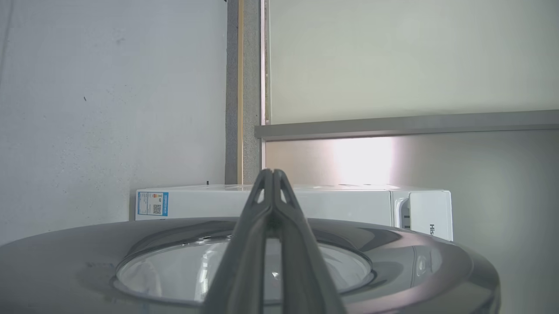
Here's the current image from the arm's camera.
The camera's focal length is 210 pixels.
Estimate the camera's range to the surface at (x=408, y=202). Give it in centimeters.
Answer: 43.2
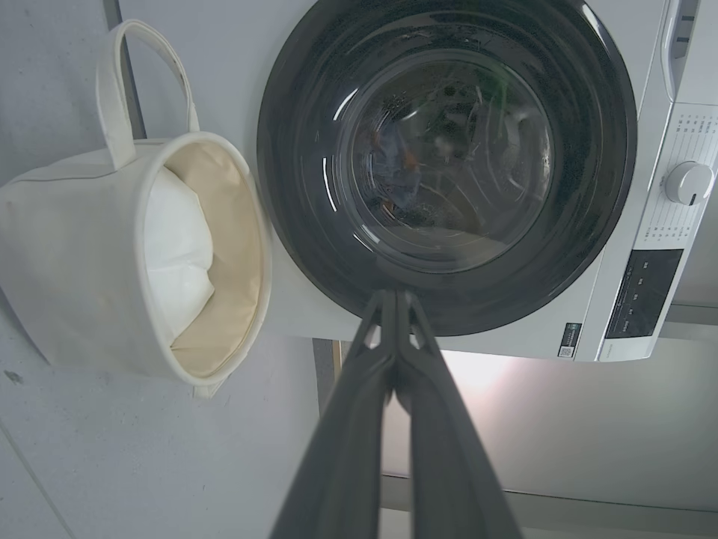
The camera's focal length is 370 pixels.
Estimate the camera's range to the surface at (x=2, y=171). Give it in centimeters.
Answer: 41.4
